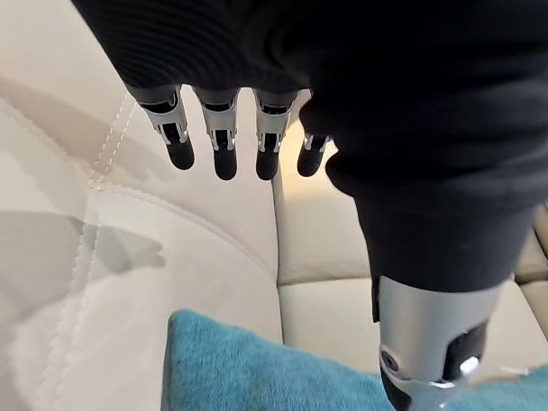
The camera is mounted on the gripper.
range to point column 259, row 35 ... 6.1 centimetres.
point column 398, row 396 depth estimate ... 8.4 centimetres.
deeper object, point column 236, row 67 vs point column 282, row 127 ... Point column 282, row 127.
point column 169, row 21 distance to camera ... 6.3 centimetres.
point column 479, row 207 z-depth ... 5.4 centimetres.
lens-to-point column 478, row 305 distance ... 6.3 centimetres.
